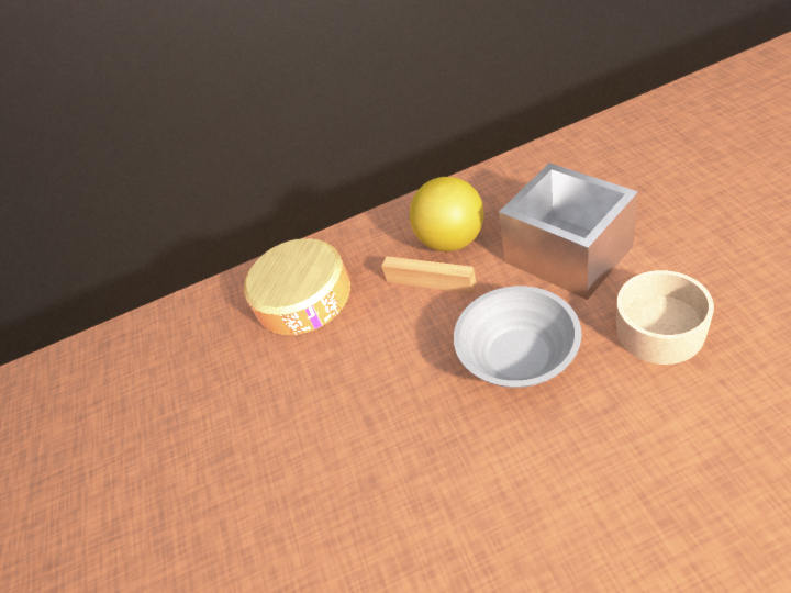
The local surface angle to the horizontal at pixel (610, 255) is 90 deg.
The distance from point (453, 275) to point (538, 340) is 8.7 cm.
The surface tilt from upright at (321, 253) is 90 deg.
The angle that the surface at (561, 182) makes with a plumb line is 0 deg.
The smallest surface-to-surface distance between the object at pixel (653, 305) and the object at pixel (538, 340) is 2.7 cm.
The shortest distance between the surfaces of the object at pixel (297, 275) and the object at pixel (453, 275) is 3.1 cm.
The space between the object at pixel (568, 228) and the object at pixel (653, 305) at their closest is 2.7 cm.
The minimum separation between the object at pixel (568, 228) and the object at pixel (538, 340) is 2.9 cm.
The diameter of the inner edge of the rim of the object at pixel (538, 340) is 7.8 cm.
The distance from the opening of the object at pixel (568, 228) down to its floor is 4.9 cm.
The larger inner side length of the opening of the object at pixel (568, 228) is 6.3 cm.
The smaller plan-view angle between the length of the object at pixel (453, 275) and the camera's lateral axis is 21 deg.
